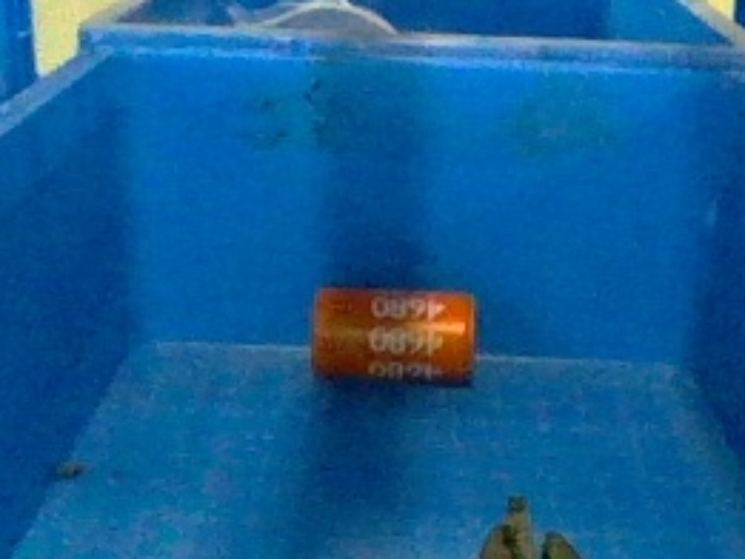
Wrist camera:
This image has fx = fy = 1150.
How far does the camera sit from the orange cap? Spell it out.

twenty-two inches

